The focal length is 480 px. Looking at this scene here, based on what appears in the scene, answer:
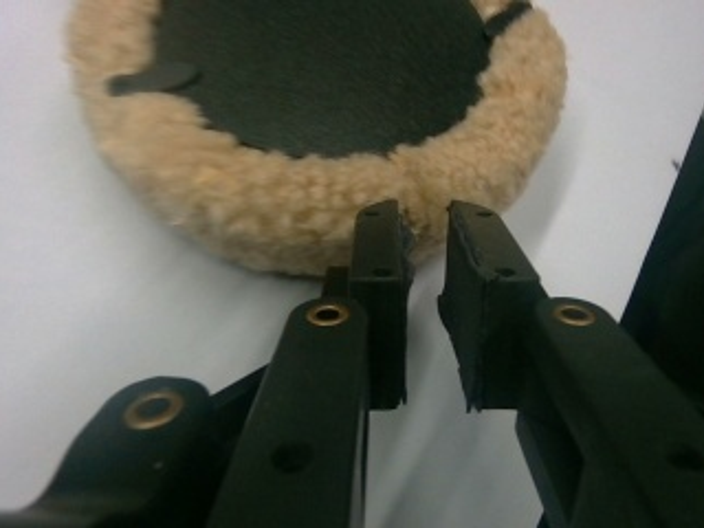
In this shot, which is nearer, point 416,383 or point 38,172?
point 416,383

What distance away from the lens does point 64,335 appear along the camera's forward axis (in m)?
0.118

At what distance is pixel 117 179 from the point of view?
14.3 centimetres

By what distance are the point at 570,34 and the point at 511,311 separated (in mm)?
163

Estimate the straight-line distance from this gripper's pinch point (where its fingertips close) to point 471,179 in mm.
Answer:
27

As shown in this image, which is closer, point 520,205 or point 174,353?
point 174,353

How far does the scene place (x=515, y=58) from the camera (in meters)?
0.142

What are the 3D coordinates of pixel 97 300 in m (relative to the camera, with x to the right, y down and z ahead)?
(-0.062, 0.009, 0.122)

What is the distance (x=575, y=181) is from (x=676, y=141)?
0.047 m

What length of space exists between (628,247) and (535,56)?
65mm

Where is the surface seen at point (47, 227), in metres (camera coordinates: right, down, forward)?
(-0.080, -0.010, 0.133)

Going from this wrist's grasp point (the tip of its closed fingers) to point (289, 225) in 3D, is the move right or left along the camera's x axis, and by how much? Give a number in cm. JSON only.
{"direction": "left", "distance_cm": 2.8}

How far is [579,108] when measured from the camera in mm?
165

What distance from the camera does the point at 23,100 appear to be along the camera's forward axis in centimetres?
15.6

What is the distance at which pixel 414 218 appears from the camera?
11.6 centimetres

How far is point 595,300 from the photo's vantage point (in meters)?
0.126

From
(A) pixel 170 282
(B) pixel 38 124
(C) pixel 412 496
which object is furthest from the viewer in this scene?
(B) pixel 38 124

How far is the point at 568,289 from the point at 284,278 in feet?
0.252

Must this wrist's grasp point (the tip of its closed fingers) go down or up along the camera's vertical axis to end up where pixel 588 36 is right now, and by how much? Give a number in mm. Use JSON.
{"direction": "up", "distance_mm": 90}

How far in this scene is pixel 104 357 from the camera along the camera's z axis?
115 mm

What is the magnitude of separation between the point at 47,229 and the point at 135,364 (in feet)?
0.155

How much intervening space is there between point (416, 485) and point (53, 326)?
92 millimetres

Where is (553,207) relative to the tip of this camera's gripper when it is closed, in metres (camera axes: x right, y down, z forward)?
(0.048, -0.013, 0.035)

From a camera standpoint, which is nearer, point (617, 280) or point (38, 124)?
point (617, 280)

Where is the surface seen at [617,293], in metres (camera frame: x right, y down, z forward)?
(0.074, 0.008, 0.127)

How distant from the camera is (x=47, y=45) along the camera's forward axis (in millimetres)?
170

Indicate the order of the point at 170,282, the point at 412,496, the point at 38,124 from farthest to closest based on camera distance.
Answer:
the point at 38,124 > the point at 170,282 > the point at 412,496
